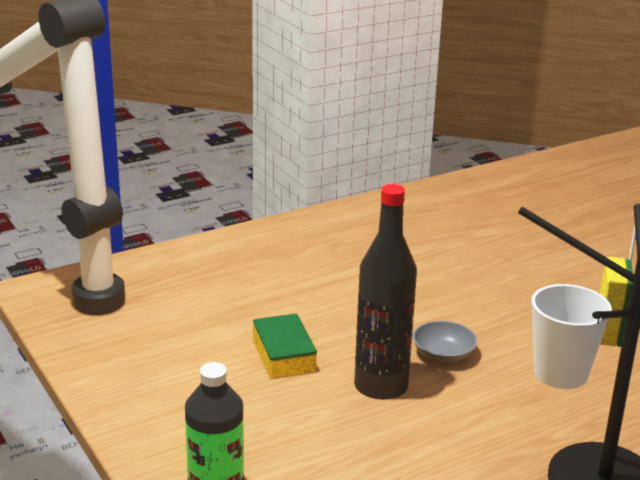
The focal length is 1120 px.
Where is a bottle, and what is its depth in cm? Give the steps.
Pixel: (214, 428)
Edge pixels: (185, 421), (243, 421)
Span in the image = 243 - 185 = 58 px
True span ≈ 6.8 cm
Depth = focal length × true span / span in the image = 1120 × 6.8 / 58 = 131.3 cm
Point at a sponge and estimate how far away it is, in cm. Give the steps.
Pixel: (284, 345)
Edge pixels: (257, 349), (311, 341)
Span in the image = √((311 - 257)² + (349 - 341)²) = 55 px
True span ≈ 7.9 cm
Depth = focal length × true span / span in the image = 1120 × 7.9 / 55 = 160.9 cm
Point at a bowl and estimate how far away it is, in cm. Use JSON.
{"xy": [444, 341], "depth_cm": 165.3}
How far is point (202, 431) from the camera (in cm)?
129.9
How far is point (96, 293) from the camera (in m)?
1.691
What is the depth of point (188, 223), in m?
3.442
